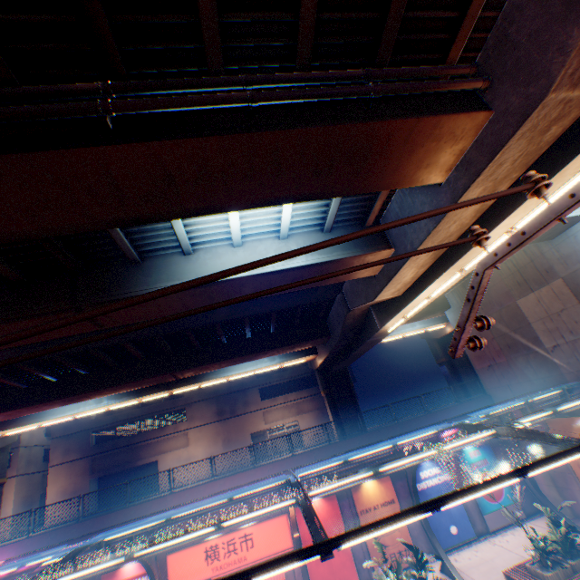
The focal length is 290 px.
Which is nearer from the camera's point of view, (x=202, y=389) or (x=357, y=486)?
(x=357, y=486)

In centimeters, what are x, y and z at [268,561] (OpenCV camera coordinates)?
(-41, 527, 563)

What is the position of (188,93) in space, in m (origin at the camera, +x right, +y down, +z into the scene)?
(-2.03, -3.95, 5.84)

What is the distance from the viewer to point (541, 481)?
18.5 metres

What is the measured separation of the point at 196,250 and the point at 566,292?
18347 millimetres

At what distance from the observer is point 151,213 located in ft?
21.7

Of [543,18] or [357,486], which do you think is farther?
[357,486]

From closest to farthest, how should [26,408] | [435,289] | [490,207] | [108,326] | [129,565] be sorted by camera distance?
[490,207] → [108,326] → [435,289] → [129,565] → [26,408]

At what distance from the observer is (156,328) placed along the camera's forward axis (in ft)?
55.5

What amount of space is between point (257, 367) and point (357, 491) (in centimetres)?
1160

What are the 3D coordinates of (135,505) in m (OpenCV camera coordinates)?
(-8.82, 12.28, 16.55)

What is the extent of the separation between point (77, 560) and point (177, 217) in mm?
10905

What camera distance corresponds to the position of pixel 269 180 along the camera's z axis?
6.66 m

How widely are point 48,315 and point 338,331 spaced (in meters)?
15.2

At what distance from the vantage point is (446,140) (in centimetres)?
697

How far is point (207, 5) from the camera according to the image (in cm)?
477

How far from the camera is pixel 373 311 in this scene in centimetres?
1716

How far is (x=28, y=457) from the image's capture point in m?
34.9

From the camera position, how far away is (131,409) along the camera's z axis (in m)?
37.3

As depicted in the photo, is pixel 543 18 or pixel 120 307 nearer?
pixel 120 307

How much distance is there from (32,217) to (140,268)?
416 centimetres

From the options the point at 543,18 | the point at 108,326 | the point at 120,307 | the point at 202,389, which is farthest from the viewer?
the point at 202,389

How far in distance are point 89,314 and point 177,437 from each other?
41.9 metres
